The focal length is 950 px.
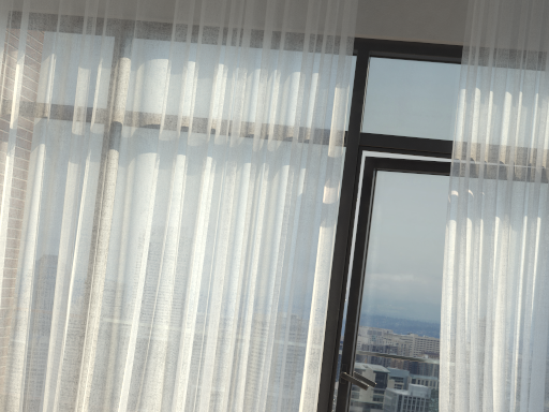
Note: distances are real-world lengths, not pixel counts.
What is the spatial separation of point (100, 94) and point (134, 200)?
20.1 inches

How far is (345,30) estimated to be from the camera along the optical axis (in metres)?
4.35

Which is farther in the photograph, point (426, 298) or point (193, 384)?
point (426, 298)

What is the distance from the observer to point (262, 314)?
437 centimetres

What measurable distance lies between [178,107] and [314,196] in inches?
29.8

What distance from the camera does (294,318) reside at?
13.9ft

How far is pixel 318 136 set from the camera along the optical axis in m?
4.29

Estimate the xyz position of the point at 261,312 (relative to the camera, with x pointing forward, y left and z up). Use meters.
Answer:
(4.35, 0.06, -0.49)

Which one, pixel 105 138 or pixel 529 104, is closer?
pixel 529 104

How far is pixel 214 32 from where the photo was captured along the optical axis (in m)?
4.41

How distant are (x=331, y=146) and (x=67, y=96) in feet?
4.30

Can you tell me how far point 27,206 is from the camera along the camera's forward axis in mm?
4544

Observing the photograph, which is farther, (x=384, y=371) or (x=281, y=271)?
(x=384, y=371)

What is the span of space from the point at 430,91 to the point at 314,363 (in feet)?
4.61

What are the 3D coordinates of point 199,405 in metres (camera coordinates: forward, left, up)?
(4.27, 0.34, -0.90)

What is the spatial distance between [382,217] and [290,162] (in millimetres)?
654

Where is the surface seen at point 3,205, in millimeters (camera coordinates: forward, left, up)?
(4467, 1273, 2)

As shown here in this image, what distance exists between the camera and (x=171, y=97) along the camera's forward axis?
442 centimetres

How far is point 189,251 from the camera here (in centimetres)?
432

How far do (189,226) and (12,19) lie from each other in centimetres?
135

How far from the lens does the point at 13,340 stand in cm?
453
